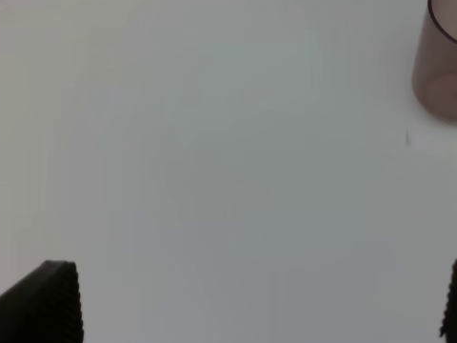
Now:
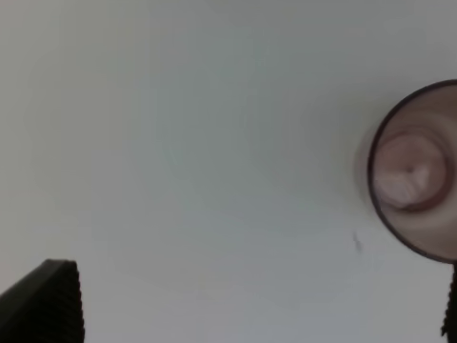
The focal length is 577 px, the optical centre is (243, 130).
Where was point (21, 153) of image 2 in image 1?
[157, 42]
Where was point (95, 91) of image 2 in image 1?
[220, 11]
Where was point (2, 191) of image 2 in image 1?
[137, 63]
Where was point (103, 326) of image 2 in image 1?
[189, 162]
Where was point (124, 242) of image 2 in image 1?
[218, 107]
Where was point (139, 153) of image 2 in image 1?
[242, 52]
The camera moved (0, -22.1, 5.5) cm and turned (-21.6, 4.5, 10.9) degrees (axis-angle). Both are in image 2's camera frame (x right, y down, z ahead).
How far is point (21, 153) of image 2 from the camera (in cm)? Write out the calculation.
Same point in image 1: (157, 42)
Lens distortion: small
Corrected for the turn = (157, 42) rotated by (21.6, -4.5, -10.9) degrees = (54, -182)
Disparity in y = -182 - 153 = -335 px
Pixels from centre = -182 - 130 = -312 px
Depth = (focal length × move down - pixels from centre × move ahead) / disparity = (577 × (-22.1) - (-312) × 5.5) / (-335) = (-12751.7 - (-1716)) / (-335) = -11035.7 / (-335) = 32.9 cm
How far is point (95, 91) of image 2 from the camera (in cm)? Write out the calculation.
Same point in image 1: (220, 11)
Lens distortion: small
Corrected for the turn = (220, 11) rotated by (21.6, -4.5, -10.9) degrees = (117, -236)
Disparity in y = -236 - 91 = -327 px
Pixels from centre = -236 - 130 = -366 px
Depth = (focal length × move down - pixels from centre × move ahead) / disparity = (577 × (-22.1) - (-366) × 5.5) / (-327) = (-12751.7 - (-2013)) / (-327) = -10738.7 / (-327) = 32.8 cm
